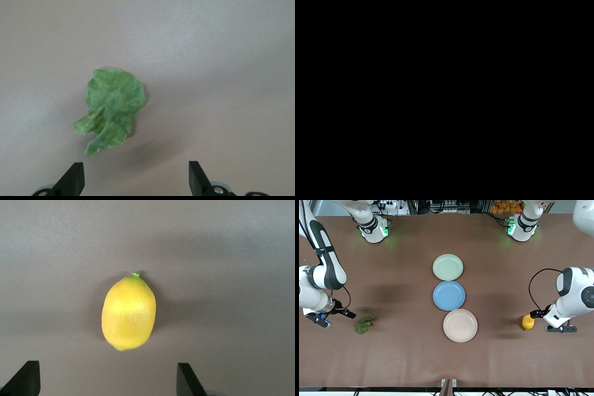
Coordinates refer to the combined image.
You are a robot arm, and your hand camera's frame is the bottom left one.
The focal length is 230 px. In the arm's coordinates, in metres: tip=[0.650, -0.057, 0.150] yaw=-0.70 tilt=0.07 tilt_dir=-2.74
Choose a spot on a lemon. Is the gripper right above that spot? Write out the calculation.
Lemon: pixel (128, 313)
Where the gripper would land: (116, 329)
Error right in the picture: about 0.013 m
Error up in the picture: about 0.019 m
Picture right, in the arm's axes = (cos(yaw), sin(yaw)) = (cos(-0.70), sin(-0.70)) = (0.765, -0.644)
Picture up, in the arm's axes = (-sin(yaw), cos(yaw)) = (0.644, 0.765)
Move = error right * picture right + error up * picture up = 0.013 * (0.765, -0.644) + 0.019 * (0.644, 0.765) = (0.022, 0.006) m
Goal = tip + move = (0.650, -0.057) + (0.022, 0.006) = (0.672, -0.051) m
Distance to move = sqrt(0.022^2 + 0.006^2) = 0.023 m
Lined up (within 0.02 m)? 0.023 >= 0.02, so no
